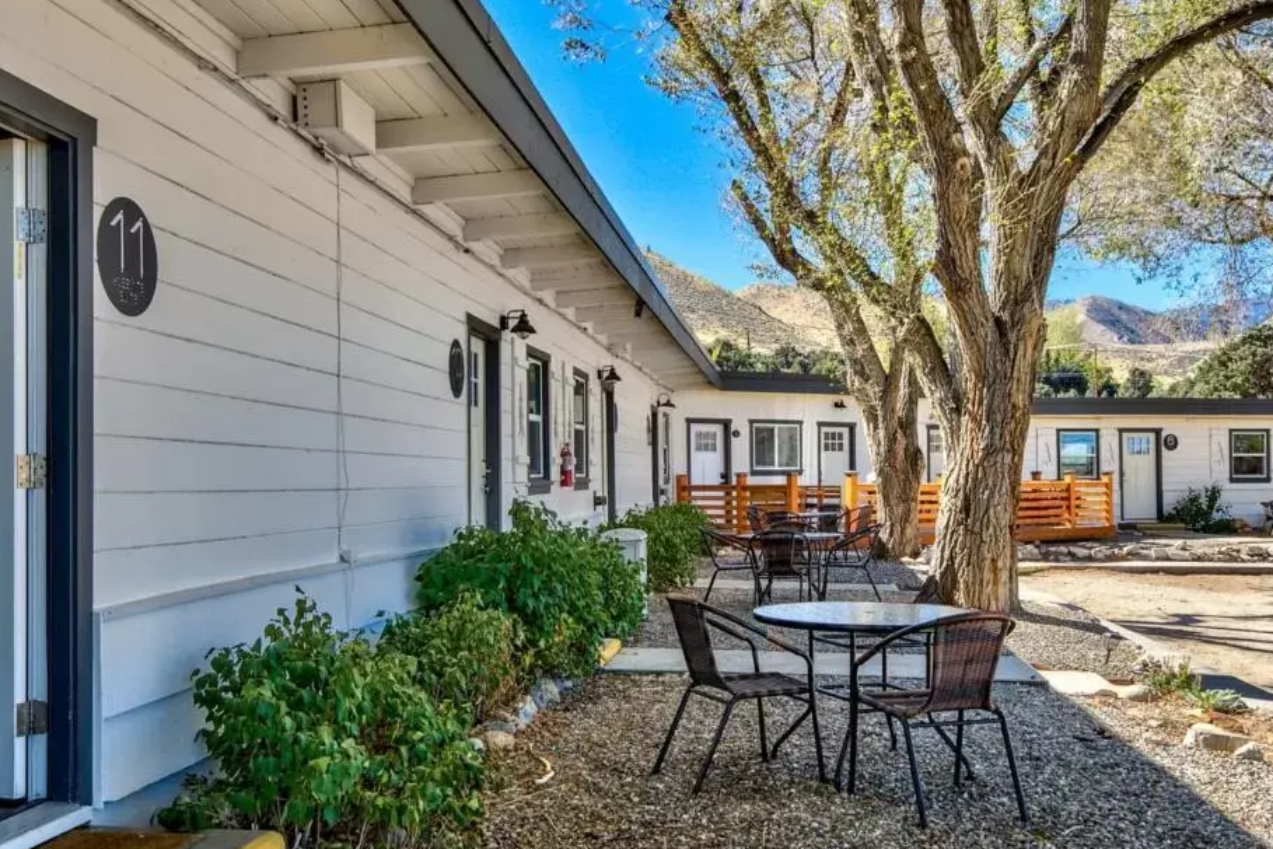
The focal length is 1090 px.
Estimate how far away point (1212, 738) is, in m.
5.08
